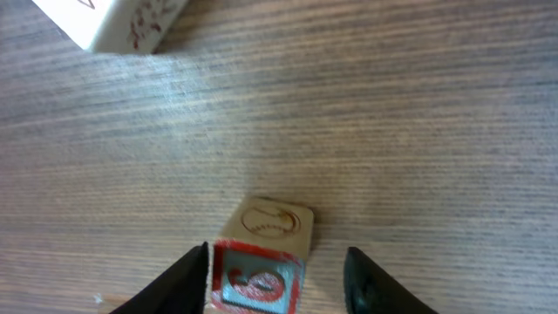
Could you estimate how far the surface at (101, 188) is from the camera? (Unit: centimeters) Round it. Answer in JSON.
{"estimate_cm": 13}
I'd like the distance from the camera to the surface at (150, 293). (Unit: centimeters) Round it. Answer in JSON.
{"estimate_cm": 6}
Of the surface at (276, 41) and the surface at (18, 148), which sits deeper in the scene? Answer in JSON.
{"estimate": "surface at (18, 148)"}
